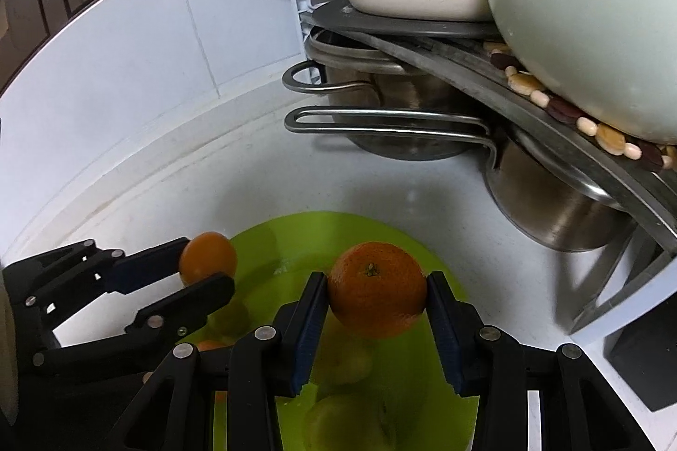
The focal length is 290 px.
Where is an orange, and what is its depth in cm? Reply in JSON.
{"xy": [376, 283], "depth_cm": 10.3}
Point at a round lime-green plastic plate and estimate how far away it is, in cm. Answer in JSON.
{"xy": [280, 252], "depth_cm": 20.6}
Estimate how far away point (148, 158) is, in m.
0.286
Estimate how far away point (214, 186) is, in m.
0.277
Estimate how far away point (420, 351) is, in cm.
15.8
